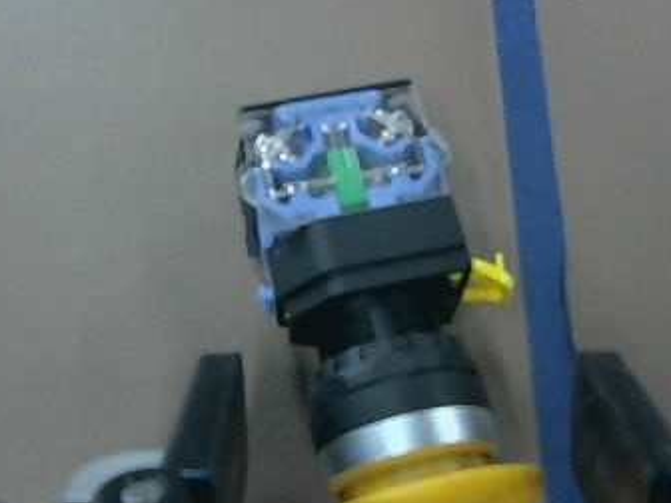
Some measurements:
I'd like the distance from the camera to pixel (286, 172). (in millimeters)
Approx. 160 millimeters.
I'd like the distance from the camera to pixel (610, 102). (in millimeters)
Approx. 200 millimeters.
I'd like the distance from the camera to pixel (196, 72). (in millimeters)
Approx. 198 millimeters.
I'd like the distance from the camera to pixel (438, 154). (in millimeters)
Approx. 162 millimeters.
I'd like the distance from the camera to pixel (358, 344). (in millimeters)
Approx. 152 millimeters.
